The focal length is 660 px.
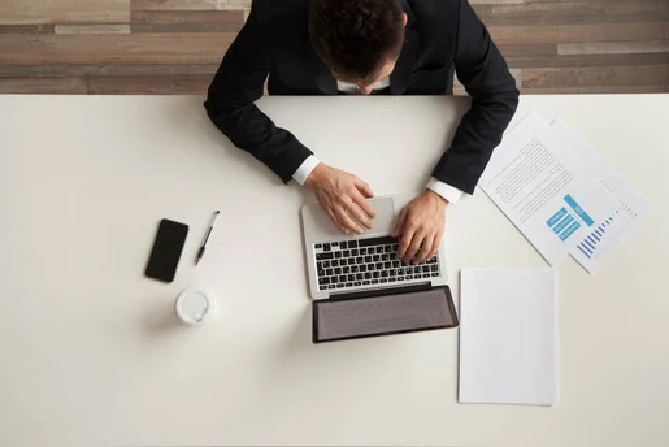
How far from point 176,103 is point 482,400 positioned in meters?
0.86

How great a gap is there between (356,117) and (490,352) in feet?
1.78

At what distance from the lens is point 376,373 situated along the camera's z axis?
4.26ft

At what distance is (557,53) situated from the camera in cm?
210

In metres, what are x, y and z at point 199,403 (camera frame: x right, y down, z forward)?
(-0.27, 0.35, 1.32)

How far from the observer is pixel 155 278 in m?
1.34

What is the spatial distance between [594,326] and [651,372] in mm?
139

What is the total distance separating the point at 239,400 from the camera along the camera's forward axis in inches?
51.6

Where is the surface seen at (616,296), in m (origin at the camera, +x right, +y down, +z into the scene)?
(0.56, 0.15, 1.30)

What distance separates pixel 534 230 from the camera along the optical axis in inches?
51.8

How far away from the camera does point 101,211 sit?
1358 mm

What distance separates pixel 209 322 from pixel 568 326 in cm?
71

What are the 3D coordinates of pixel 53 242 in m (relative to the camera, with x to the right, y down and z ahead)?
(-0.57, 0.04, 1.36)

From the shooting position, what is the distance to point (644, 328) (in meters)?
1.29

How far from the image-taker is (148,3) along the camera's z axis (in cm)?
216

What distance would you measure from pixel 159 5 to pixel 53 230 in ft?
3.53

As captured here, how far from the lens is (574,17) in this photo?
2099mm

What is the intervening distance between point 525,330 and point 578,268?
165mm
